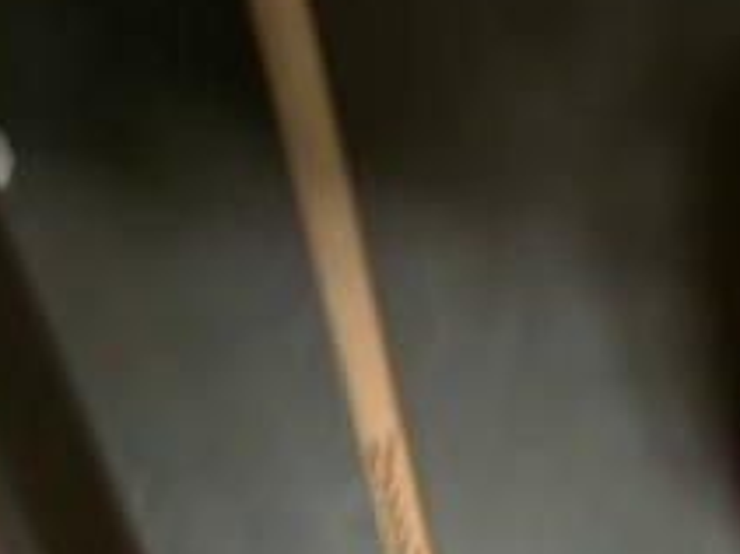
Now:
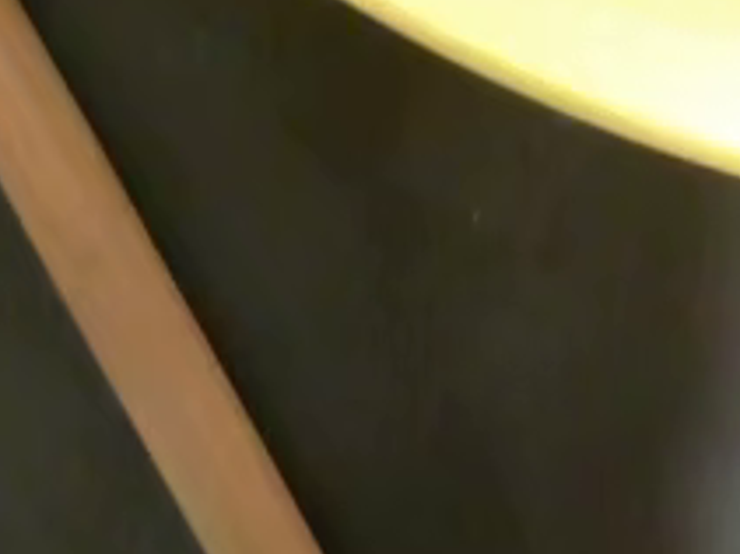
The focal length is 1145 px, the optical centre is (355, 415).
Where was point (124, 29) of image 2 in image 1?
out of view
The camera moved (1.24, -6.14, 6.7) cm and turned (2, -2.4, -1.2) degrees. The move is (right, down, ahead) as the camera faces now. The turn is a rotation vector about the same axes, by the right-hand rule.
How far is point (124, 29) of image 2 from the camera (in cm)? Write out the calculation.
In image 1: out of view, so can't triangulate
Depth ≈ 7.9 cm
